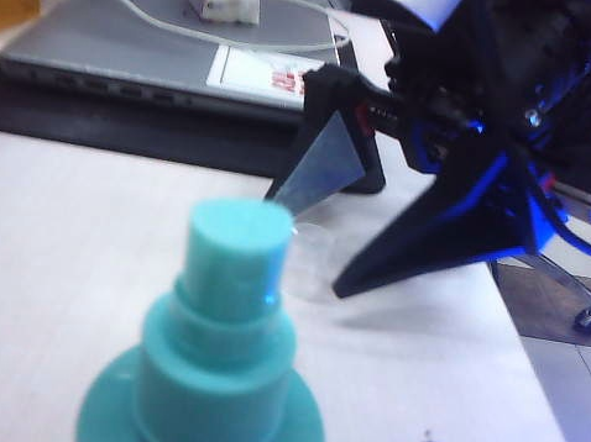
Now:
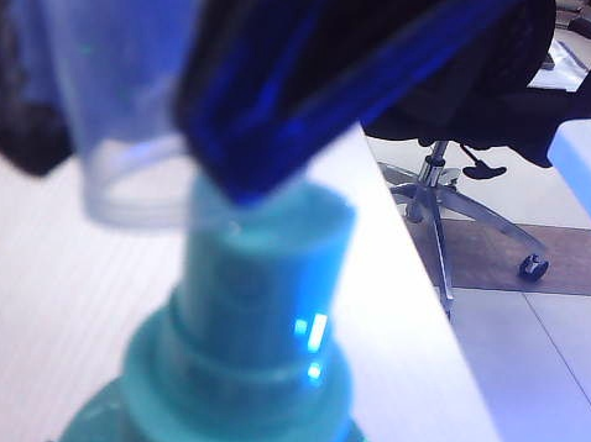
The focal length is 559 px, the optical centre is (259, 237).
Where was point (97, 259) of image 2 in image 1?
hidden
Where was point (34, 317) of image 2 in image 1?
hidden
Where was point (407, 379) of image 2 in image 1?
[483, 378]
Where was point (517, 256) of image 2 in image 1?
[573, 308]
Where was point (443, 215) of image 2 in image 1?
[502, 261]
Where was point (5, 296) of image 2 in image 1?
[165, 277]
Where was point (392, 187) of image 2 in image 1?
hidden
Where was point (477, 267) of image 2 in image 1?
[531, 314]
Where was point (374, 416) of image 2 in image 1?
[455, 402]
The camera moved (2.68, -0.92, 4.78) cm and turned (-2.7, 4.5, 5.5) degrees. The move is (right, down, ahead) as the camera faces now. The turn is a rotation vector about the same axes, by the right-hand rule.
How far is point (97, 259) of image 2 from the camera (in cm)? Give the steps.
Same point in image 1: hidden, so can't triangulate
Depth by eye ~ 20.8 cm
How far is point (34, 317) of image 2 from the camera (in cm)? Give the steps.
Same point in image 1: hidden, so can't triangulate
Depth by eye ~ 18.2 cm
